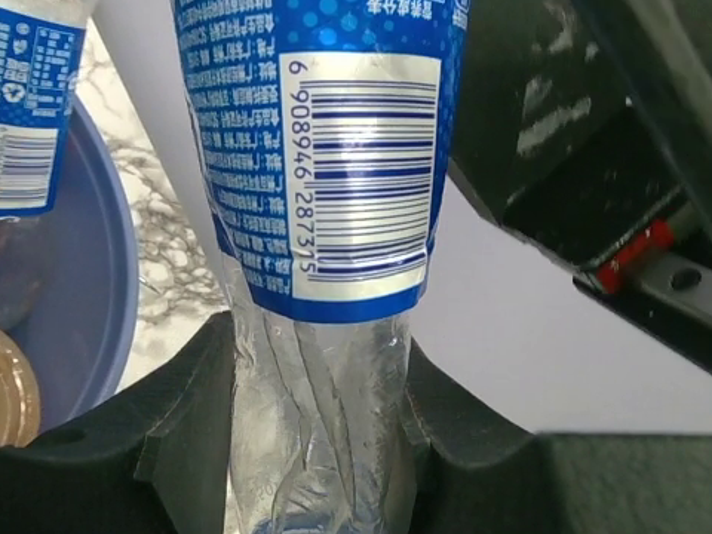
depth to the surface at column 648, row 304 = 5.3 inches
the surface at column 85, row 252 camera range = 10.1 inches
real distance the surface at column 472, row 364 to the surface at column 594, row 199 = 20.5 inches
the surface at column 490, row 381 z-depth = 25.3 inches
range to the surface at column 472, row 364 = 25.5 inches
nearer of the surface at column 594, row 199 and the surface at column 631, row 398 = The surface at column 594, row 199
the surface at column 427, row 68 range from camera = 3.2 inches
